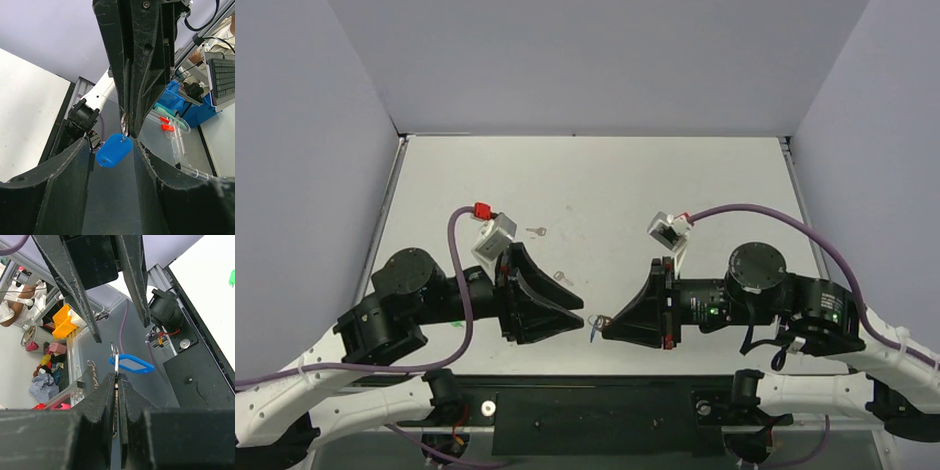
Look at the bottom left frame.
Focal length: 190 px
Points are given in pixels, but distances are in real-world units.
The spot at 221,365 and the spot at 224,445 sit about 50.8 cm from each other.
Along the camera's viewing axis, the spot at 63,380 is 238.8 cm out.
Along the camera's viewing axis, the spot at 221,365 is 47.6 cm out.
